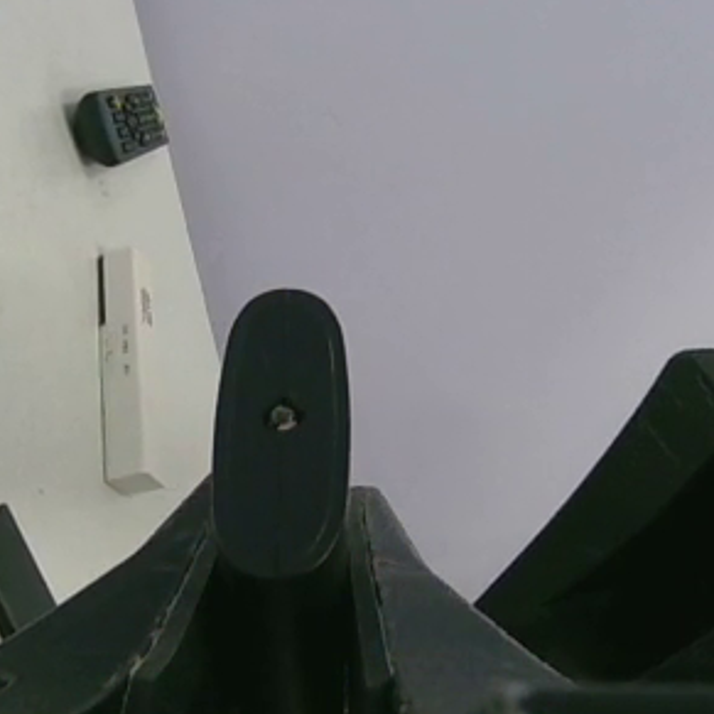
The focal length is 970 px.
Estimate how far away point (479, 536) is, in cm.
83.7
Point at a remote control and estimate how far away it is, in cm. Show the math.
Location: (116, 126)
Edge pixels: (106, 90), (127, 158)
Span in the image = √((127 − 106)² + (158 − 90)²) = 71 px
Physical span ≈ 4.3 cm
Depth = focal length × physical span ÷ span in the image = 970 × 4.3 ÷ 71 = 58.7 cm
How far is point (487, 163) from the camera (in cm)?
80.9
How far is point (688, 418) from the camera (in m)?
0.186
